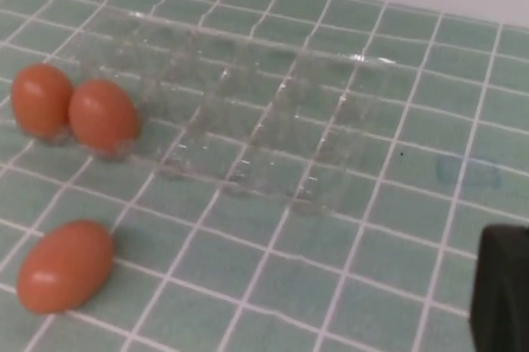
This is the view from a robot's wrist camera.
**Question:** Compute the depth of the orange-brown egg located at (40, 88) in camera coordinates.
**Answer:** It's roughly 47.5 cm from the lens.

**Question:** The orange-brown egg located at (40, 88): how wide?
**Answer:** 3.8 cm wide.

